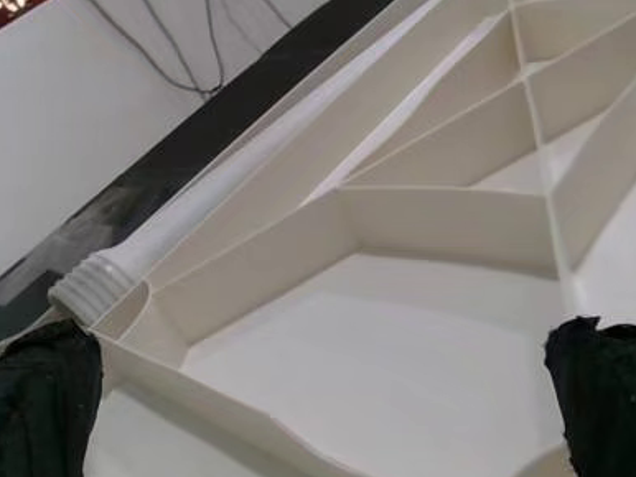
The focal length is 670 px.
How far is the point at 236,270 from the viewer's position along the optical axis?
28.5 centimetres

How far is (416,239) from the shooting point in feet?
0.885

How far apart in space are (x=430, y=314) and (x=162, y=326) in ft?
0.393

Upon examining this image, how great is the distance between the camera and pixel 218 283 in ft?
0.940

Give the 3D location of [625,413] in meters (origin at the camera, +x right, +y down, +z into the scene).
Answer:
(0.037, 0.021, 0.081)

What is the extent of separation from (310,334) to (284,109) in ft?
0.679

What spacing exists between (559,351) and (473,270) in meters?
0.148

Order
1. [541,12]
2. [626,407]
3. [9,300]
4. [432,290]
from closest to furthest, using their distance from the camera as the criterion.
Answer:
1. [626,407]
2. [432,290]
3. [541,12]
4. [9,300]

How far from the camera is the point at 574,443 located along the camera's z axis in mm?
96

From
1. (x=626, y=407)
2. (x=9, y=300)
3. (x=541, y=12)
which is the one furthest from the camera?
(x=9, y=300)

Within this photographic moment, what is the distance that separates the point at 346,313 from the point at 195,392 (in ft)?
0.218

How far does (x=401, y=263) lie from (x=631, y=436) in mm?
194

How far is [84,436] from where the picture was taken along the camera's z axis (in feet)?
0.296

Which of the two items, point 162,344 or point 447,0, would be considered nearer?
point 162,344

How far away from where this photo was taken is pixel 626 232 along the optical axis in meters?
0.221

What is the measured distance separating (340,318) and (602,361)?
17.7cm

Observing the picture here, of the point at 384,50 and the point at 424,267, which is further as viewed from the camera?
the point at 384,50

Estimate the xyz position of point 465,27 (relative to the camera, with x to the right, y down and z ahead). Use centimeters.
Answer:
(9.4, -13.6, 44.8)

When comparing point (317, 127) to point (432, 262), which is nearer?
point (432, 262)

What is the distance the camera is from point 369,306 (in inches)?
10.21

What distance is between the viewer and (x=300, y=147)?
38.8 cm

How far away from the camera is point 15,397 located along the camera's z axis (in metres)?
0.073

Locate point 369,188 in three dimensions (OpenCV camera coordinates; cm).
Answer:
(2.0, -2.0, 27.2)
